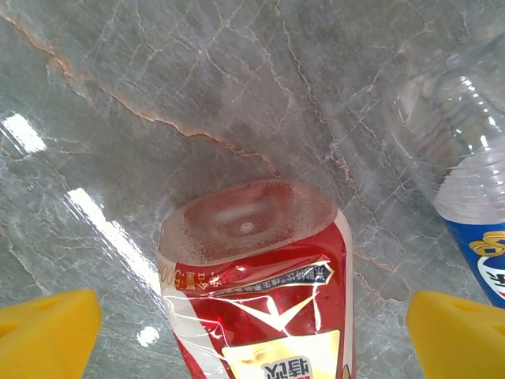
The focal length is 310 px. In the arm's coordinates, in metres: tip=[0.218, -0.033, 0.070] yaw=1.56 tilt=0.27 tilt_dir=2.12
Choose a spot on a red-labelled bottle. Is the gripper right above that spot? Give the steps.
Red-labelled bottle: pixel (260, 292)
Going straight down, the gripper lands at: (251, 302)
Gap right in the image ~ 0.003 m
Gap up in the image ~ 0.003 m
Image right, in the arm's axes = (cos(yaw), sin(yaw)) = (cos(1.56), sin(1.56)) = (0.011, 1.000)
Image up, in the arm's axes = (-sin(yaw), cos(yaw)) = (-1.000, 0.011)
Move = gap right * image right + gap up * image up = 0.003 * (0.011, 1.000) + 0.003 * (-1.000, 0.011) = (-0.003, 0.003) m
New position = tip + move = (0.218, -0.033) + (-0.003, 0.003) = (0.215, -0.030) m
Length of the move = sqrt((-0.003)**2 + 0.003**2) = 0.004 m
Lined up (within 0.02 m)? 0.004 < 0.02, so yes
